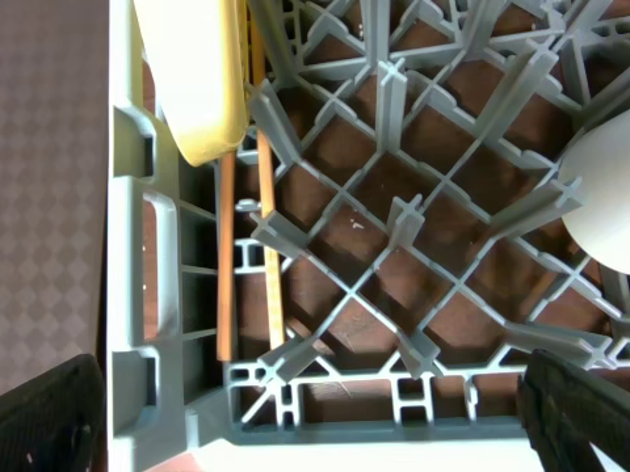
is the chopsticks at column 227, row 262 closer than 4 inches to the camera
nope
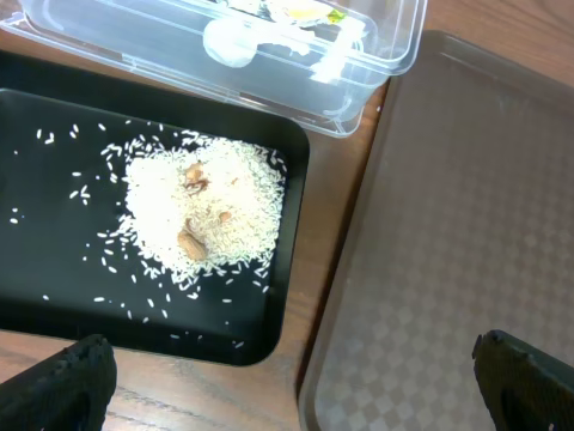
is the rice at column 206, row 216 closer than 5.4 inches to the camera
nope
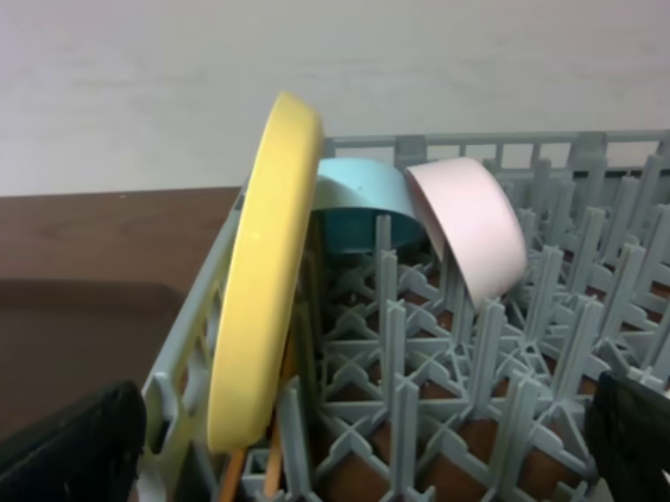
is the surface at column 325, row 398 closer than 20 inches to the camera
yep
